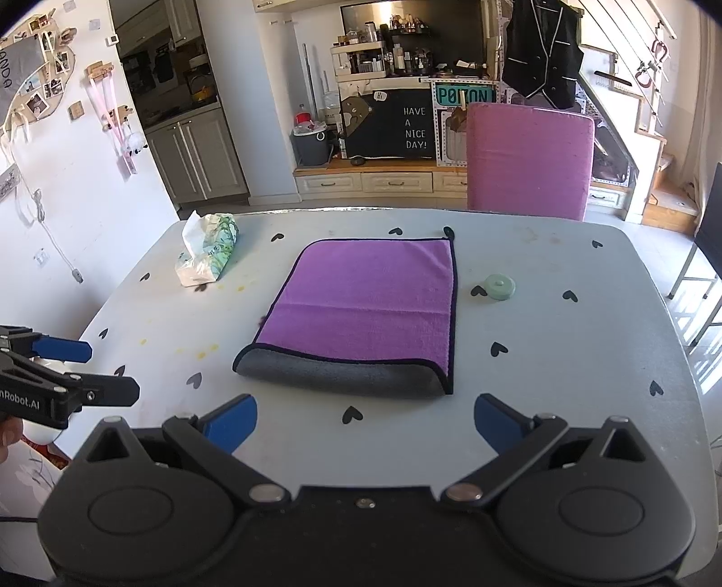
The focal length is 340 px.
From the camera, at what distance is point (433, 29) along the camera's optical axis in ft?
5.17

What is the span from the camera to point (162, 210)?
1.22 meters

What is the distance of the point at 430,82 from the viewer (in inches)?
63.60

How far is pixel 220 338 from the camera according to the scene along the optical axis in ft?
1.69

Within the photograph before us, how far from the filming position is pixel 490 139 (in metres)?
1.55

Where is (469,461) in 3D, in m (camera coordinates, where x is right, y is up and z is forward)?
(0.112, -0.165, 0.335)

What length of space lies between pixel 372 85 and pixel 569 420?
6.898 feet

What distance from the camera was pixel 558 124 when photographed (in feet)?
4.59

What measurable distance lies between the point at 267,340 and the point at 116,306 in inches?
18.08

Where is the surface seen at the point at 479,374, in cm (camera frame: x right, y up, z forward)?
(14.4, -7.9, 41.1)

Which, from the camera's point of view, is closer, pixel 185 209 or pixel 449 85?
pixel 449 85

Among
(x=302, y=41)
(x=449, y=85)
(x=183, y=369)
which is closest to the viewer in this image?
(x=183, y=369)

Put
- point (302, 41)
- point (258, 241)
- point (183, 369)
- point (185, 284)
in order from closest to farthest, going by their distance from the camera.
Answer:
point (183, 369) → point (185, 284) → point (258, 241) → point (302, 41)

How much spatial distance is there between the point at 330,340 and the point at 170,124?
2.67 m

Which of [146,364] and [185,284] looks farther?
[185,284]

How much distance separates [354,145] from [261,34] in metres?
1.03

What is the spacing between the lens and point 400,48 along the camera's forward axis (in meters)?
1.56

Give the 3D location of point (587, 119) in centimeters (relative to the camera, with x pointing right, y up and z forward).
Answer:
(121.0, 106.5, 133.2)

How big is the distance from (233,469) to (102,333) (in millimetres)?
751

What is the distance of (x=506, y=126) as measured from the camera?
4.882ft

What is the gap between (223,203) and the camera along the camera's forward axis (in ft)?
8.52

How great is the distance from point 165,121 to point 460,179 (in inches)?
91.56

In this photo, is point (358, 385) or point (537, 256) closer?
point (358, 385)
